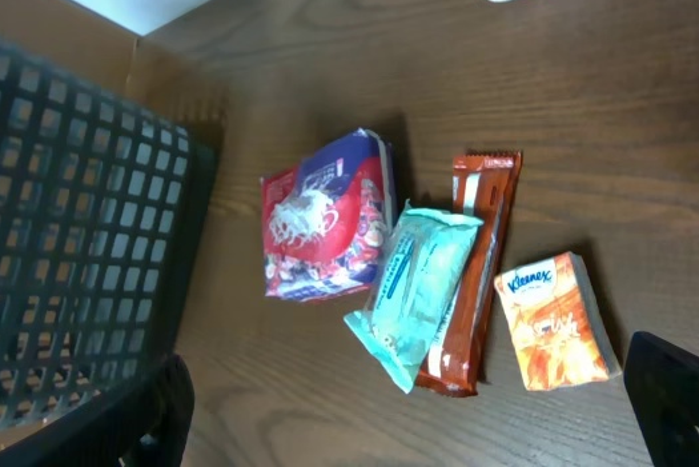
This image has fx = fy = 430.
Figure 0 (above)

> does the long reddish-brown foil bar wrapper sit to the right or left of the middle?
Right
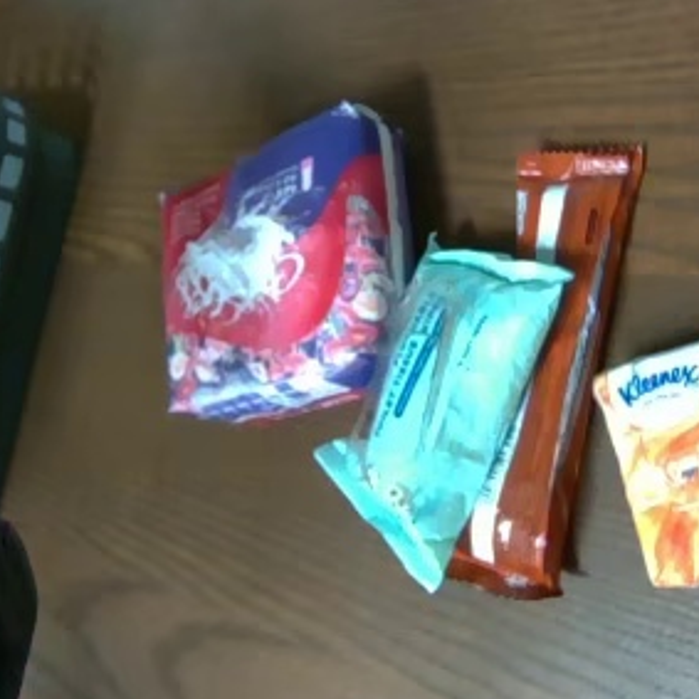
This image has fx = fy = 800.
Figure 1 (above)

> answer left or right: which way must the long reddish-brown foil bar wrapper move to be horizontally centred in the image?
Left
